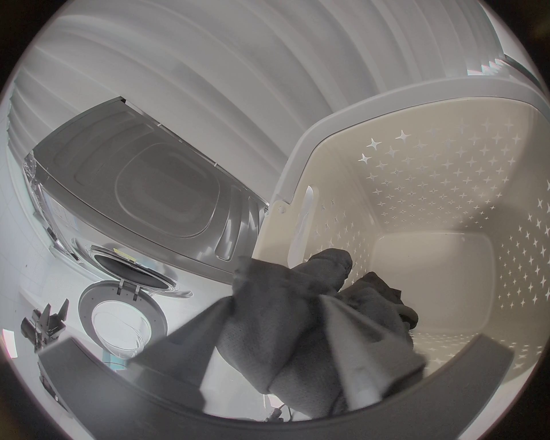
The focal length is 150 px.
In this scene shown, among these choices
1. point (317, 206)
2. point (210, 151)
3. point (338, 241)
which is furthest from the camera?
point (210, 151)

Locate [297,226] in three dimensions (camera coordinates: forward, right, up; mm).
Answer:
(169, 25, -8)

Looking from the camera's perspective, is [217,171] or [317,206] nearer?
[317,206]

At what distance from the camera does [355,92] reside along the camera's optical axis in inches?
14.65

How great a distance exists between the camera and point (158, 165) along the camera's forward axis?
0.32 m

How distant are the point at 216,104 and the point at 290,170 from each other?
47.0 cm

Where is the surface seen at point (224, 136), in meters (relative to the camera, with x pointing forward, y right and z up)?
(0.486, -0.189, 0.307)

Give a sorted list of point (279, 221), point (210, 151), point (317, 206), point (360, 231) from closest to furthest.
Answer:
1. point (279, 221)
2. point (317, 206)
3. point (360, 231)
4. point (210, 151)

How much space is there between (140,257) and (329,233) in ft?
1.16

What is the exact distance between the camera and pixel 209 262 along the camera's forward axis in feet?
1.05

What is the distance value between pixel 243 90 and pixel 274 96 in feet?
0.36

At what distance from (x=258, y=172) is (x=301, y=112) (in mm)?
285

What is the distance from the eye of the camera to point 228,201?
471mm

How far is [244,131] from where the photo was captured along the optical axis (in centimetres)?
50.2

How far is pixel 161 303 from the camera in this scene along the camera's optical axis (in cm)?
53.4

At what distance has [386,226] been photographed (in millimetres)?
316

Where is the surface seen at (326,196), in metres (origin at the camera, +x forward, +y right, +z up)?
(0.206, 0.073, 0.033)

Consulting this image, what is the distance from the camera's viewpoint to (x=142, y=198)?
254 millimetres

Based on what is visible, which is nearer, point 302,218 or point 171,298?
point 302,218

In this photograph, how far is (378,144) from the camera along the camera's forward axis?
6.23 inches

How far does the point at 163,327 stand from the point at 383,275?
90.9cm

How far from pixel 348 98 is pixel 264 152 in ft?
1.23
